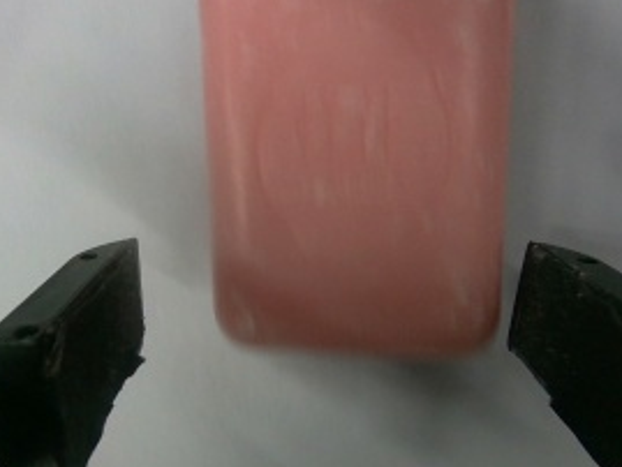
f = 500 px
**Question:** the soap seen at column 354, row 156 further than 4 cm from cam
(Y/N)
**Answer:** Y

